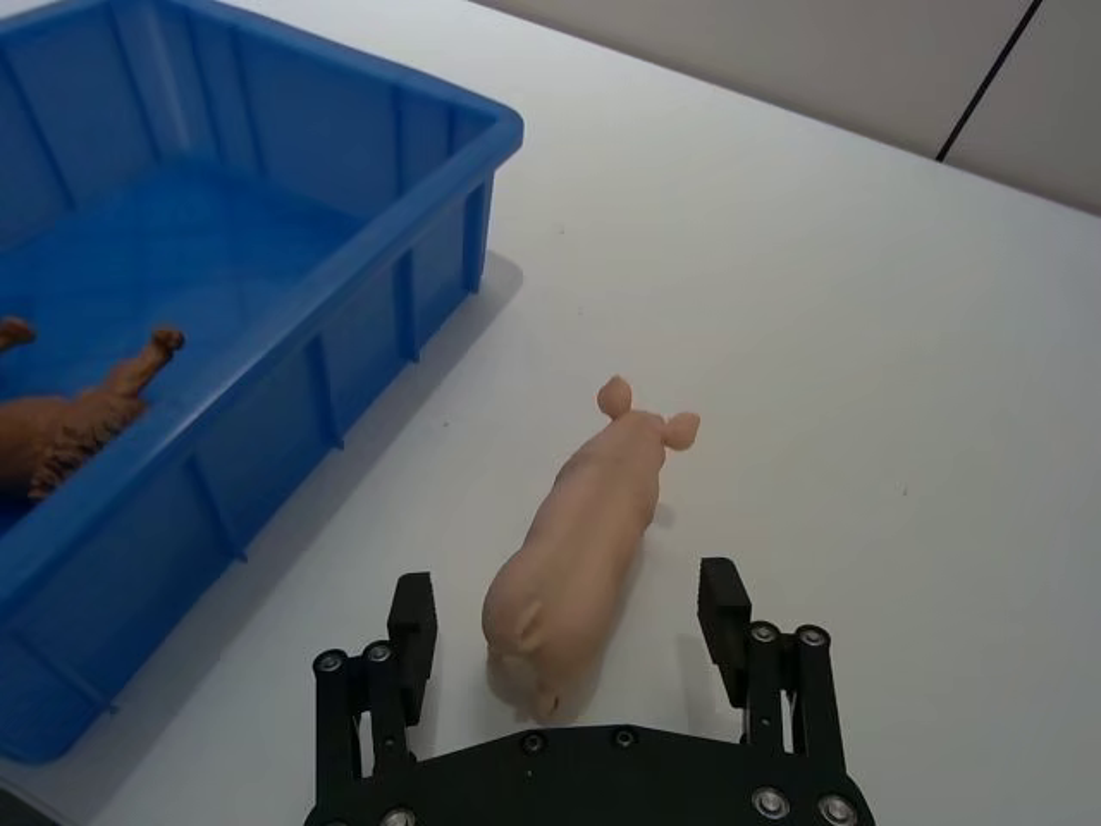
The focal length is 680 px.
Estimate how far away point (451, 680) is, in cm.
18.3
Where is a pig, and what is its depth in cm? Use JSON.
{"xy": [594, 518], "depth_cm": 16.6}
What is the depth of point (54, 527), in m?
0.12
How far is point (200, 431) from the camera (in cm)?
14.4
